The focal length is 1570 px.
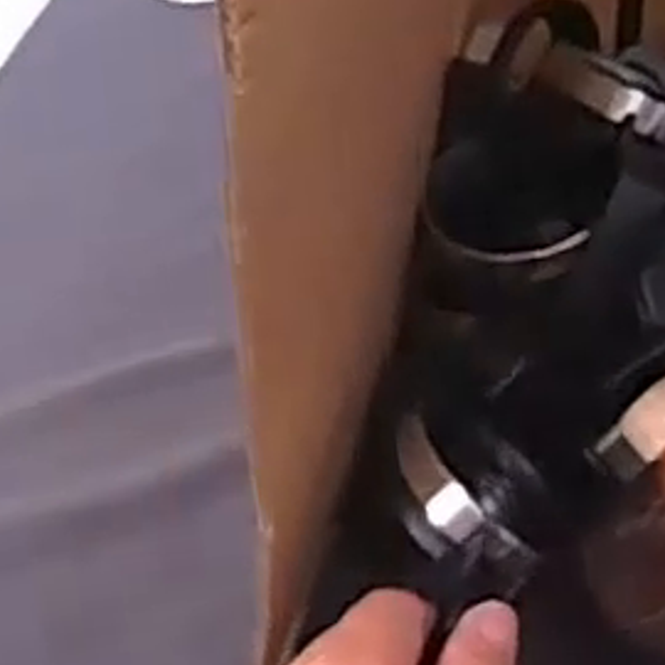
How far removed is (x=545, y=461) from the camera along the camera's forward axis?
53.0 centimetres

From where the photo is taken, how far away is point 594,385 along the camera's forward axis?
541 mm

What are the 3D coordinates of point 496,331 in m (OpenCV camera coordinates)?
(0.058, 0.000, 0.553)

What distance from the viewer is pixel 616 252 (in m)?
0.545

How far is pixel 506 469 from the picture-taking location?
20.64 inches

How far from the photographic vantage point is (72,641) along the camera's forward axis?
0.509 m

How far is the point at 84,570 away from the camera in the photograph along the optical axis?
1.702ft

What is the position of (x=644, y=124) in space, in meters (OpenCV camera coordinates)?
(0.112, -0.075, 0.563)

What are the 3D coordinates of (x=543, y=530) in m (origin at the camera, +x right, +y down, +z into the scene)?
(0.070, 0.066, 0.517)

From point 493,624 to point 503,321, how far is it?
145 mm

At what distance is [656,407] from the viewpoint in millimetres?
482

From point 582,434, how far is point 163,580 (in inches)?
5.89

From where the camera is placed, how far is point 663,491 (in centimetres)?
46.9

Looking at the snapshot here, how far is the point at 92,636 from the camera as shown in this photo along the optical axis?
509 millimetres
